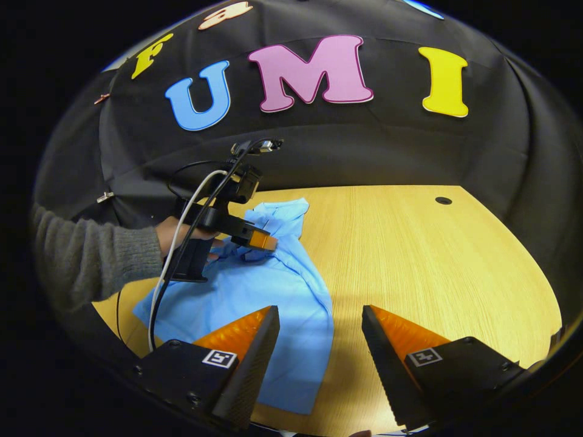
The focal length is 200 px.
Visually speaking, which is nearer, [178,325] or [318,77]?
[178,325]

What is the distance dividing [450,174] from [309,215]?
545 millimetres

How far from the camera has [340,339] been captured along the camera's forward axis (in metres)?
0.201

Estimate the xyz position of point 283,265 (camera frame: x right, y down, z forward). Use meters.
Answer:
(-0.016, 0.102, 0.365)

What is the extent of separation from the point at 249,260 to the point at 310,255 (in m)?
0.130

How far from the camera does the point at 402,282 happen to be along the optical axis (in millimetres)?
255

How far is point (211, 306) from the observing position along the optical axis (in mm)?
304

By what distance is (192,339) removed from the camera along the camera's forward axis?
0.237 meters

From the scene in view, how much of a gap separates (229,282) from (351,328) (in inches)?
9.66

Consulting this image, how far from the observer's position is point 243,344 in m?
0.090

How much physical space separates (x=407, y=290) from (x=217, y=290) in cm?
33.9

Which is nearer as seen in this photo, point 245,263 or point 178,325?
point 178,325

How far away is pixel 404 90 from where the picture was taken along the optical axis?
1.211 ft

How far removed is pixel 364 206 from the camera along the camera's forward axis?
1.653 ft

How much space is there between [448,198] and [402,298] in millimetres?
427

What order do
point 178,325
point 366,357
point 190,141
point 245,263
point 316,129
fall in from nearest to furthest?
point 366,357, point 178,325, point 245,263, point 316,129, point 190,141

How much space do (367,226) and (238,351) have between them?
15.75 inches

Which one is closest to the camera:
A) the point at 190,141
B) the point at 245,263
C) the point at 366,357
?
the point at 366,357

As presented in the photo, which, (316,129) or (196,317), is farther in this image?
(316,129)

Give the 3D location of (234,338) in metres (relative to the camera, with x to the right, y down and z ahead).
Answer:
(-0.039, 0.083, 0.095)

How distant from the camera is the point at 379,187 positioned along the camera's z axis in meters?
0.600

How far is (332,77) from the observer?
402 mm

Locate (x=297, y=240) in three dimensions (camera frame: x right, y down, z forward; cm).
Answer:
(1.2, 5.1, 39.2)
